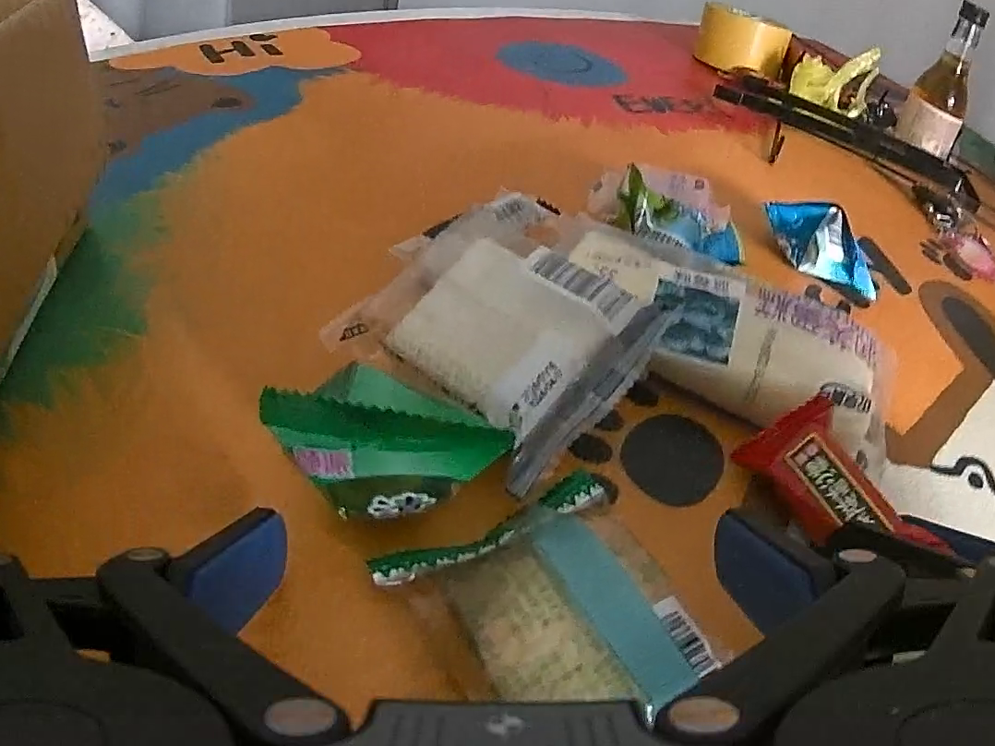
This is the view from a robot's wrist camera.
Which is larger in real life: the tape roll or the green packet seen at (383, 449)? The tape roll.
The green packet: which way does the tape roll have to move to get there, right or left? Left.
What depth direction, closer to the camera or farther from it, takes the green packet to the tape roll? Farther.
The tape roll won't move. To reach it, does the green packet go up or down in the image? Up.
